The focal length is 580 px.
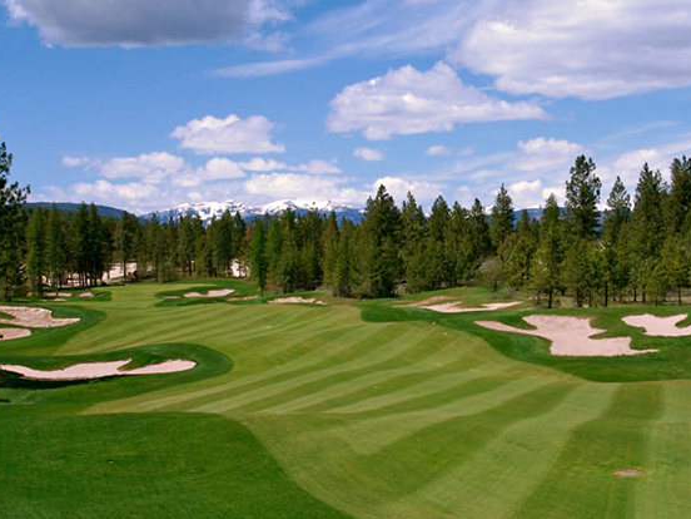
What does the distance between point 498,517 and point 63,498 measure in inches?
343

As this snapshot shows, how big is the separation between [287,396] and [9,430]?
1163 centimetres

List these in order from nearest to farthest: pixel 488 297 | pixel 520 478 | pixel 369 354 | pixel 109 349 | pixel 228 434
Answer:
pixel 520 478
pixel 228 434
pixel 369 354
pixel 109 349
pixel 488 297

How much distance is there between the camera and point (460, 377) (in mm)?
29567

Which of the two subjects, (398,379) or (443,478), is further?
(398,379)

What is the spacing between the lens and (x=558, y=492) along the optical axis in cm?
1293

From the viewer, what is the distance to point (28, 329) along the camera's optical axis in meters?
58.4

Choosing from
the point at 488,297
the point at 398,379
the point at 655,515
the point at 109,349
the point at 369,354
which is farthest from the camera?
the point at 488,297

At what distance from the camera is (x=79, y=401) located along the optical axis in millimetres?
27234

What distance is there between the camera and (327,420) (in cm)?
1840

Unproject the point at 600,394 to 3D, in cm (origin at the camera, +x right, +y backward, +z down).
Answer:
(1097, -2519, 580)

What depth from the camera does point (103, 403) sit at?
26960 mm

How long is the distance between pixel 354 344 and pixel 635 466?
2425 cm

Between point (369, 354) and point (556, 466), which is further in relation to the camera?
point (369, 354)

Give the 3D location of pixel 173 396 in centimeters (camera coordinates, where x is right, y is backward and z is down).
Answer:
(-802, -2717, 640)

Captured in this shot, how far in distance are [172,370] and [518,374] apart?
1997 cm

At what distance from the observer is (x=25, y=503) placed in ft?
37.0

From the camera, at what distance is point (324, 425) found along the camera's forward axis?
1767 cm

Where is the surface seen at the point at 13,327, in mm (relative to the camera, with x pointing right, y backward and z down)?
(-33415, -58509, 6874)

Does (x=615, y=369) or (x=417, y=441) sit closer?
(x=417, y=441)

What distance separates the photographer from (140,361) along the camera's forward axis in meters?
37.0

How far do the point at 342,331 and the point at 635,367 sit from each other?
18534 millimetres

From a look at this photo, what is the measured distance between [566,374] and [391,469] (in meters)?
20.5
